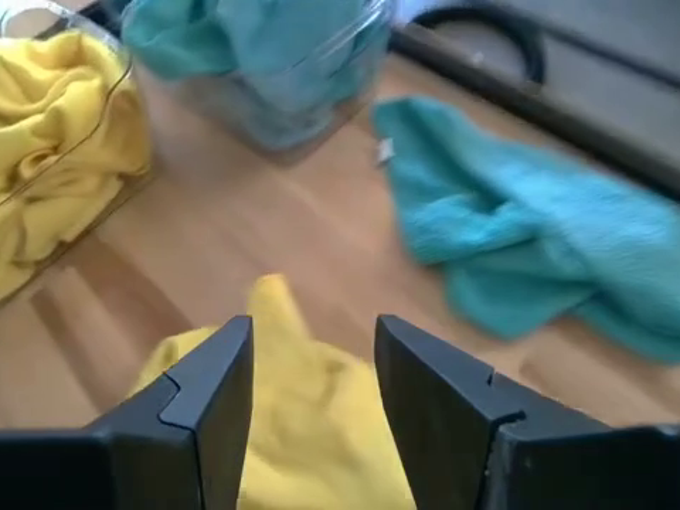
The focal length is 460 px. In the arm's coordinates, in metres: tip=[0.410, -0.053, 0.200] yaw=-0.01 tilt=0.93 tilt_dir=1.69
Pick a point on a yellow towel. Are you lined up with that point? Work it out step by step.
Yellow towel: at (19, 119)
Where the gripper would land if it went straight down: (349, 452)
Error right in the picture ~ -0.227 m
Error up in the picture ~ 0.230 m
Picture right, in the arm's axes = (cos(yaw), sin(yaw)) = (cos(-0.01), sin(-0.01)) = (1.000, -0.010)
Picture up, in the arm's axes = (-sin(yaw), cos(yaw)) = (0.010, 1.000)
Move = error right * picture right + error up * picture up = -0.227 * (1.000, -0.010) + 0.230 * (0.010, 1.000) = (-0.225, 0.232) m
Target = tip + move = (0.410, -0.053) + (-0.225, 0.232) = (0.185, 0.179) m
Distance to move = sqrt((-0.225)**2 + 0.232**2) = 0.323 m
Lined up (within 0.02 m)? 0.323 >= 0.02, so no
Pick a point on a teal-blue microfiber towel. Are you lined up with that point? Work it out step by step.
Teal-blue microfiber towel: at (554, 241)
Where the gripper would land if it went straight down: (349, 452)
Error right in the picture ~ 0.144 m
Error up in the picture ~ 0.123 m
Picture right, in the arm's axes = (cos(yaw), sin(yaw)) = (cos(-0.01), sin(-0.01)) = (1.000, -0.010)
Picture up, in the arm's axes = (-sin(yaw), cos(yaw)) = (0.010, 1.000)
Move = error right * picture right + error up * picture up = 0.144 * (1.000, -0.010) + 0.123 * (0.010, 1.000) = (0.145, 0.122) m
Target = tip + move = (0.410, -0.053) + (0.145, 0.122) = (0.555, 0.069) m
Distance to move = sqrt(0.145**2 + 0.122**2) = 0.189 m
Lined up (within 0.02 m)? 0.189 >= 0.02, so no
